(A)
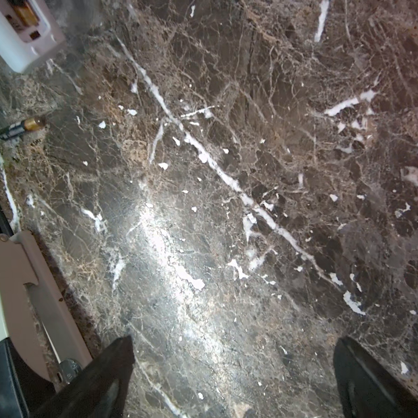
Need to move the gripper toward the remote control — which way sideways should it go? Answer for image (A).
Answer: left
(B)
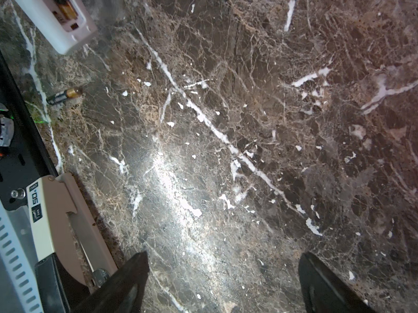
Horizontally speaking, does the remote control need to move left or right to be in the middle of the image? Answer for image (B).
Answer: right
